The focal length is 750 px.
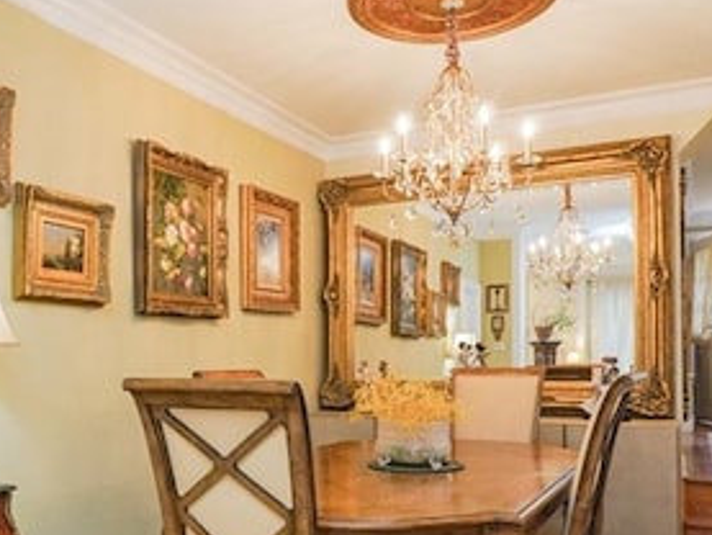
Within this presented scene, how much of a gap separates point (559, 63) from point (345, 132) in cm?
155

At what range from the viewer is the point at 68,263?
2999 mm

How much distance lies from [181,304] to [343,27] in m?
1.49

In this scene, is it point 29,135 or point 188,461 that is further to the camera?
point 29,135

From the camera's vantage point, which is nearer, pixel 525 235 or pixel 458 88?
pixel 458 88

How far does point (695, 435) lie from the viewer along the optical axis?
23.0ft

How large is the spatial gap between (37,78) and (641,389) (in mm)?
3378

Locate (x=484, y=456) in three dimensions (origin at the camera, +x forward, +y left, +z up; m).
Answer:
(2.82, -0.48, -0.72)

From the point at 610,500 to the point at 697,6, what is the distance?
7.84 ft

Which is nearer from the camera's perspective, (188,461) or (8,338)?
(188,461)

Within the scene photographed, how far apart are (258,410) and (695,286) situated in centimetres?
745

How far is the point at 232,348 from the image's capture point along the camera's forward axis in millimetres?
4169

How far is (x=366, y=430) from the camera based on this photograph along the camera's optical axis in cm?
471

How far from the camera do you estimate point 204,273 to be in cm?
388

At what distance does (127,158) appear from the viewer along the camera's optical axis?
344cm

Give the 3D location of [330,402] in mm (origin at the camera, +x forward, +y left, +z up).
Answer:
(5030, 187, -927)

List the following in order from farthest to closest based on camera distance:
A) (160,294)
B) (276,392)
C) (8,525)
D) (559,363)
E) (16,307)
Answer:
(559,363), (160,294), (16,307), (8,525), (276,392)

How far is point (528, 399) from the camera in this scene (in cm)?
346

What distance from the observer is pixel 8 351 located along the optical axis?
271 centimetres

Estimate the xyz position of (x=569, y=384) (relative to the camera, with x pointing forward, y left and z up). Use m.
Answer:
(4.73, -1.30, -0.74)

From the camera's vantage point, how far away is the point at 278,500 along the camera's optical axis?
1.59 m

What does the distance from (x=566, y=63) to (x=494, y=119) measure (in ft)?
2.60

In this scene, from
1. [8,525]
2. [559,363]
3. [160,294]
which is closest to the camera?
[8,525]
